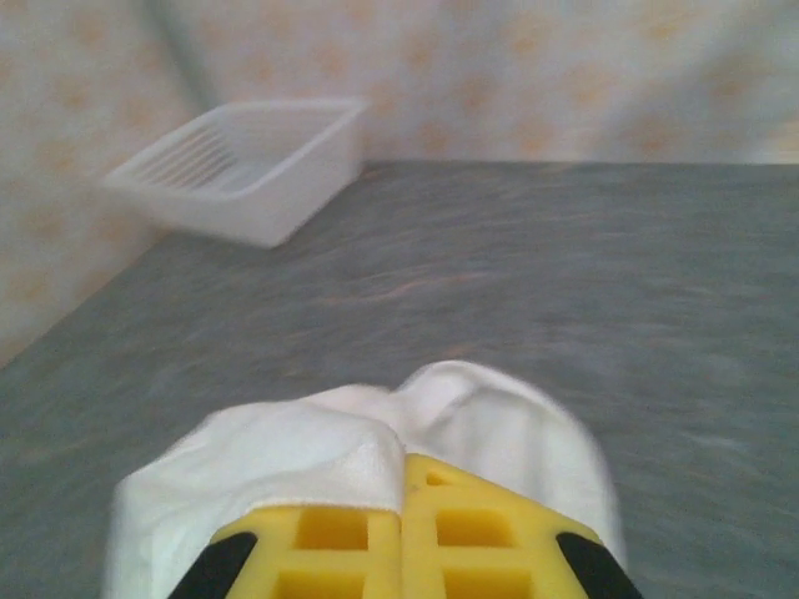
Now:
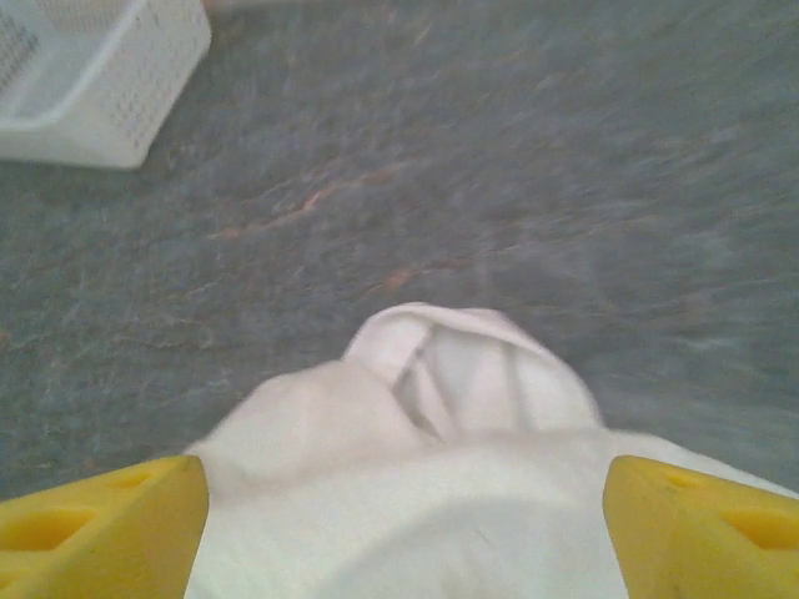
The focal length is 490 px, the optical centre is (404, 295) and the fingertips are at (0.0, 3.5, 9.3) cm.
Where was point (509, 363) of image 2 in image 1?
[536, 425]
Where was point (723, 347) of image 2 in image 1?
[726, 446]
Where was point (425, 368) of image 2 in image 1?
[462, 417]
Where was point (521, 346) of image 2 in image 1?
[547, 408]
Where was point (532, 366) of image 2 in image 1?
[555, 429]
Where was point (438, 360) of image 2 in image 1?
[477, 414]
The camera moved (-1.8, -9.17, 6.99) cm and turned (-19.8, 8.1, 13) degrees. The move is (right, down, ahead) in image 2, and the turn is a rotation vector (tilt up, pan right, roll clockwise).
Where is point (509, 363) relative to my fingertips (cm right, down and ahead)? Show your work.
Same point in image 1: (536, 425)
Lens distortion: small
With the camera's turn undone = (536, 425) rotated by (19.8, -8.1, -13) degrees = (468, 229)
Shift in y = 229 - 363 = -134 px
Pixels from centre = 229 - 295 = -66 px
Depth = (focal length · move down - pixels from centre · move ahead) / shift = (490 · (-9.17) - (-66) · 6.99) / (-134) = (-4493.3 - (-461.34)) / (-134) = -4031.96 / (-134) = 30.1 cm
Right of the camera = (x - centre x) · depth / focal length = (509 - 404) · 30.1 / 490 = 6.5 cm
Down from the camera = (y - centre y) · depth / focal length = (363 - 295) · 30.1 / 490 = 4.2 cm
Offset = (right, down, depth) - fingertips = (6.5, 4.2, 30.1) - (0.0, 3.5, 9.3) = (6.5, 0.7, 20.8) cm
Between the fingers? no
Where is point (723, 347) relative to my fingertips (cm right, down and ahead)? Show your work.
Same point in image 1: (726, 446)
Lens distortion: small
With the camera's turn undone = (726, 446) rotated by (19.8, -8.1, -13) degrees = (634, 208)
Shift in y = 208 - 347 = -139 px
Pixels from centre = 208 - 295 = -87 px
Depth = (focal length · move down - pixels from centre · move ahead) / shift = (490 · (-9.17) - (-87) · 6.99) / (-139) = (-4493.3 - (-608.13)) / (-139) = -3885.17 / (-139) = 28.0 cm
Right of the camera ≈ 18.5 cm
Down from the camera ≈ 3.0 cm
Offset = (right, down, depth) - fingertips = (18.5, 3.0, 28.0) - (0.0, 3.5, 9.3) = (18.5, -0.5, 18.7) cm
Between the fingers? no
